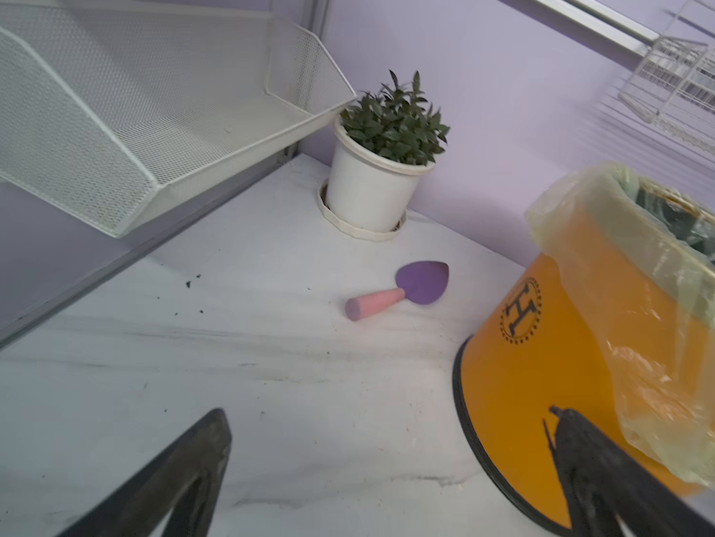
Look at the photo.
From the end effector fingertips to the thin yellow plastic liner at pixel <642, 309> it is 17.3 centimetres.
From the end effector fingertips to the orange bin at pixel <517, 394> it is 23.9 centimetres.
